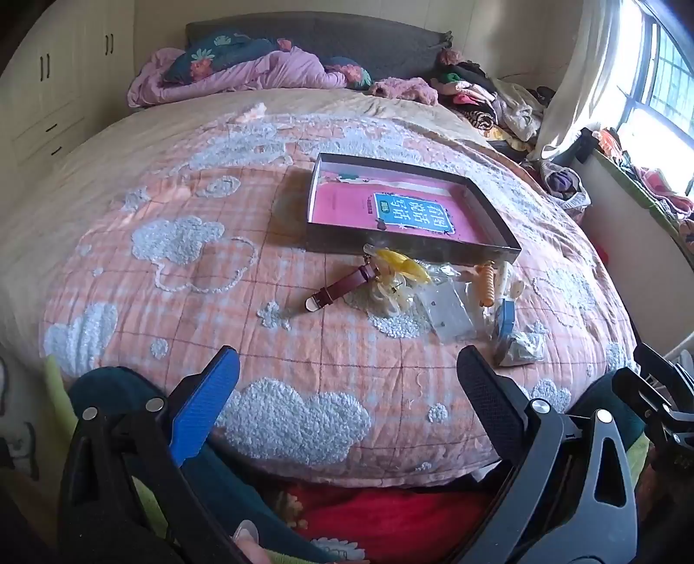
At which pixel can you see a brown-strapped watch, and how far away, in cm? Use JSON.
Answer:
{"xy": [336, 289], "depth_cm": 25.7}

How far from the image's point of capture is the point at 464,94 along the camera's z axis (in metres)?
1.311

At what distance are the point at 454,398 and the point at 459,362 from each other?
0.508 ft

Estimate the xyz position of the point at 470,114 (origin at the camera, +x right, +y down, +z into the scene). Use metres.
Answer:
(0.800, -1.045, 1.358)

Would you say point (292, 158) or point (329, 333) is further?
point (292, 158)

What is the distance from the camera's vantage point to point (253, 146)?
1.709ft

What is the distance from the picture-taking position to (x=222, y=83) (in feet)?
3.531

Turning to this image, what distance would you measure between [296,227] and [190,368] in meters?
0.216

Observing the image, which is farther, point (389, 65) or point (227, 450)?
point (389, 65)

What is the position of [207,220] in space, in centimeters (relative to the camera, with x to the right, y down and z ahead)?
(-19.6, -7.9, 33.5)

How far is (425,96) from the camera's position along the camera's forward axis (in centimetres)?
124.6

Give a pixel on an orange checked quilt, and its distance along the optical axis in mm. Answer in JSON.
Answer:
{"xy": [195, 260], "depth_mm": 285}

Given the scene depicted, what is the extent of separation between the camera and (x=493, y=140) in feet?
4.635

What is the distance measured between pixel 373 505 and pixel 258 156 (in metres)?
0.615

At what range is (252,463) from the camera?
0.695ft

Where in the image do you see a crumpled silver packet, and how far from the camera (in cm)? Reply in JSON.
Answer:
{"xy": [521, 347], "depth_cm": 23.4}

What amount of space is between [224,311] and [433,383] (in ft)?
0.718

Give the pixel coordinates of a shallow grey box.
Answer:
(407,248)

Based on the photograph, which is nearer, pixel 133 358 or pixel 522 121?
pixel 133 358

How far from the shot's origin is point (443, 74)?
147.6 centimetres

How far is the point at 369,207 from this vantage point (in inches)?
15.50
